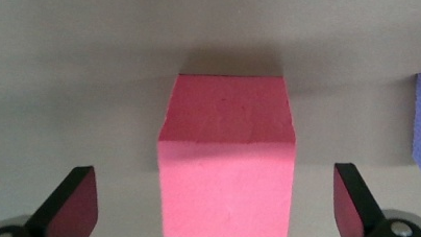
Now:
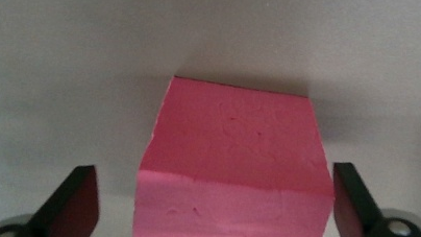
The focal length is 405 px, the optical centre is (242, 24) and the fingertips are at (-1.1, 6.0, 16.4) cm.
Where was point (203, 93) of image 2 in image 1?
[201, 83]
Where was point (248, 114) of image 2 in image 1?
[235, 94]
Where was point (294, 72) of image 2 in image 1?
[270, 49]
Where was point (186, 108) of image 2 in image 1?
[188, 95]
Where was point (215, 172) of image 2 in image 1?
[211, 136]
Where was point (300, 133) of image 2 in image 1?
[274, 103]
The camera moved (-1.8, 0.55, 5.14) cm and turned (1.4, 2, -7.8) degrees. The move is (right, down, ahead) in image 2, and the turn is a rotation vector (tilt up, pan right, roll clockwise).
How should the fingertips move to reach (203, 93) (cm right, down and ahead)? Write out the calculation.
Match in image 1: (201, 83)
Lens distortion: small
With the camera's turn undone = (201, 83) rotated by (-1.4, -2, 7.8) degrees = (178, 86)
Parallax in x = 178 - 203 = -25 px
Pixels from centre = 178 - 242 = -64 px
Depth = (focal length · move right - pixels from centre · move ahead) / parallax = (405 · (-1.8) - (-64) · 5.14) / (-25) = (-729 - (-328.96)) / (-25) = -400.04 / (-25) = 16.0 cm
Right of the camera = (x - centre x) · depth / focal length = (203 - 242) · 16.0 / 405 = -1.5 cm
Down from the camera = (y - centre y) · depth / focal length = (93 - 24) · 16.0 / 405 = 2.7 cm
Offset = (right, down, depth) - fingertips = (-1.5, 2.7, 16.0) - (-1.1, 6.0, 16.4) = (-0.4, -3.3, -0.4) cm
Would the fingertips close on that exact spot? no
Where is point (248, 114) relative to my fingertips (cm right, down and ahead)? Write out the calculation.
Match in image 1: (235, 94)
Lens distortion: small
With the camera's turn undone = (235, 94) rotated by (-1.4, -2, 7.8) degrees = (211, 102)
Parallax in x = 211 - 248 = -37 px
Pixels from centre = 211 - 242 = -31 px
Depth = (focal length · move right - pixels from centre · move ahead) / parallax = (405 · (-1.8) - (-31) · 5.14) / (-37) = (-729 - (-159.34)) / (-37) = -569.66 / (-37) = 15.4 cm
Right of the camera = (x - centre x) · depth / focal length = (248 - 242) · 15.4 / 405 = 0.2 cm
Down from the camera = (y - centre y) · depth / focal length = (114 - 24) · 15.4 / 405 = 3.4 cm
Offset = (right, down, depth) - fingertips = (0.2, 3.4, 15.4) - (-1.1, 6.0, 16.4) = (1.3, -2.6, -1.0) cm
Would the fingertips close on that exact spot? no
